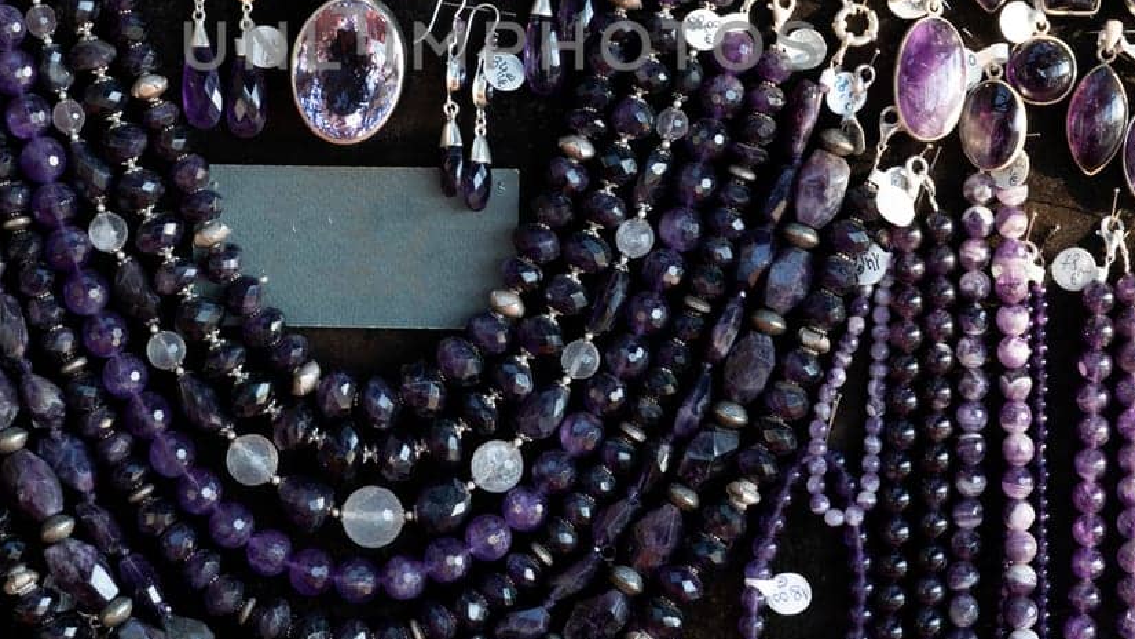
In camera coordinates, the dangling earring @ (x=198, y=30) has a depth of 59 cm.
